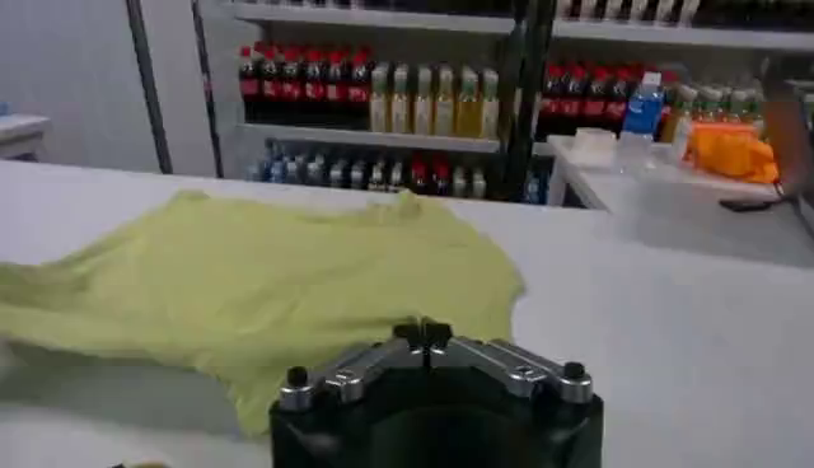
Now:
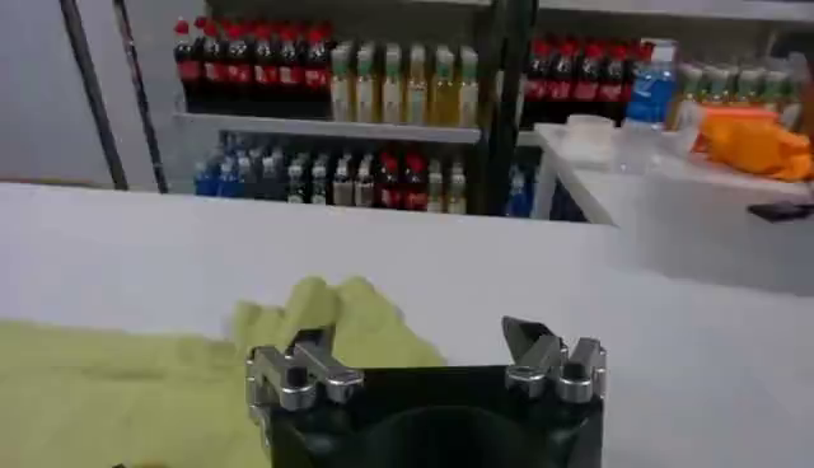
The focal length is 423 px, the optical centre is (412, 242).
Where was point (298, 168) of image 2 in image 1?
[338, 172]
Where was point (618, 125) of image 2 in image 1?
[618, 137]
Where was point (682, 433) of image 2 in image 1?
[638, 326]
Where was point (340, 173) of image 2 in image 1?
[375, 177]
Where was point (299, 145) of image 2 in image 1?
[340, 152]
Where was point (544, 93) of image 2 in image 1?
[557, 109]
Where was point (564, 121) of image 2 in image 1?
[573, 133]
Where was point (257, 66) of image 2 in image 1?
[308, 84]
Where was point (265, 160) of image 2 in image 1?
[309, 165]
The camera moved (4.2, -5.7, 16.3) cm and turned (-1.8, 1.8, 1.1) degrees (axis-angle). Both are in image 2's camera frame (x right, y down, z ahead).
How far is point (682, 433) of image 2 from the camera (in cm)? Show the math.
Same point in image 1: (638, 326)
Lens distortion: small
Corrected for the turn = (638, 326) rotated by (1.8, -1.8, -1.1) degrees = (621, 307)
Shift in y = 307 - 433 = -126 px
Pixels from centre = 307 - 242 = 65 px
Depth = (focal length * move down - pixels from centre * move ahead) / shift = (423 * (-5.7) - 65 * 16.3) / (-126) = (-2411.1 - 1059.5) / (-126) = -3470.6 / (-126) = 27.5 cm
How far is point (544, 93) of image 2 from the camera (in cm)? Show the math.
Same point in image 1: (557, 109)
Lens distortion: small
Corrected for the turn = (557, 109) rotated by (1.8, -1.8, -1.1) degrees = (541, 93)
Shift in x = 541 - 544 = -3 px, too small to triangulate
Depth ~ 115.9 cm
